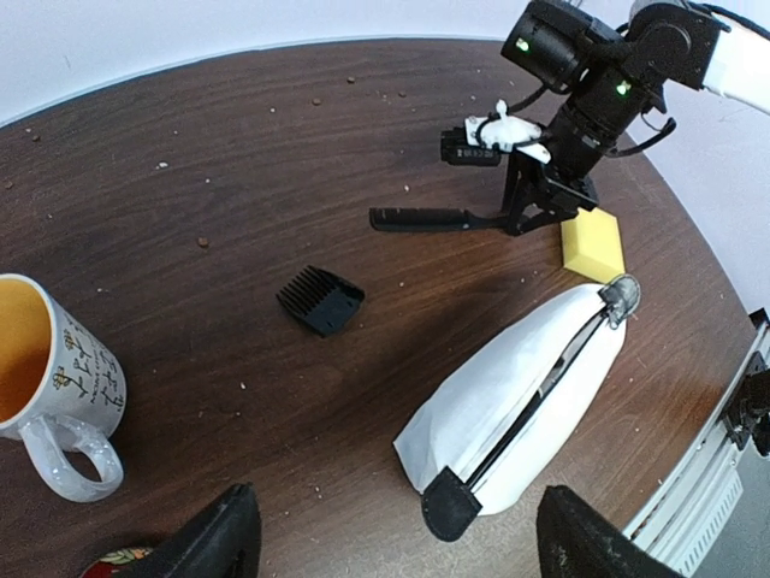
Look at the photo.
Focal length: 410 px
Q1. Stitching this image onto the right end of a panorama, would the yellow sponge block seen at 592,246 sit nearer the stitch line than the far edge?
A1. no

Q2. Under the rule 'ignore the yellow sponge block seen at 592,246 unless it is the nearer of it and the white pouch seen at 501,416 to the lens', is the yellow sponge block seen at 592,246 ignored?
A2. yes

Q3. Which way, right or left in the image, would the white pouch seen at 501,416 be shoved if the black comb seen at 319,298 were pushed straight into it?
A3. right

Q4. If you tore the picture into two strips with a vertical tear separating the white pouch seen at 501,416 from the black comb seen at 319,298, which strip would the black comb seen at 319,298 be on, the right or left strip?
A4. left

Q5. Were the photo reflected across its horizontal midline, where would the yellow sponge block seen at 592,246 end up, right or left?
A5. right

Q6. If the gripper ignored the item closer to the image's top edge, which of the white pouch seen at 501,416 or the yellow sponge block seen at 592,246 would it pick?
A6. the white pouch

